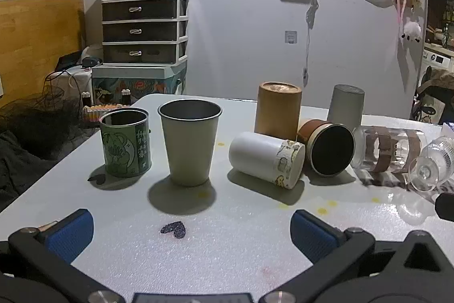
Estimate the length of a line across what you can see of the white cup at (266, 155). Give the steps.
Physical size ≈ 5.6 cm
Opposite edges: (259, 178), (272, 137)
Apparent size = √((272 - 259)² + (178 - 137)²) = 43 px
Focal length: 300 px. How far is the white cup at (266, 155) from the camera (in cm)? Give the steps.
Depth = focal length × physical size / apparent size = 300 × 5.6 / 43 = 39.1 cm
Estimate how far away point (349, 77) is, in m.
1.166
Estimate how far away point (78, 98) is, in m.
1.039
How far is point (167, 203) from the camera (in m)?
0.367
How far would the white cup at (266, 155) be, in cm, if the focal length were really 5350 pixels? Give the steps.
Depth = focal length × physical size / apparent size = 5350 × 5.6 / 43 = 696.7 cm
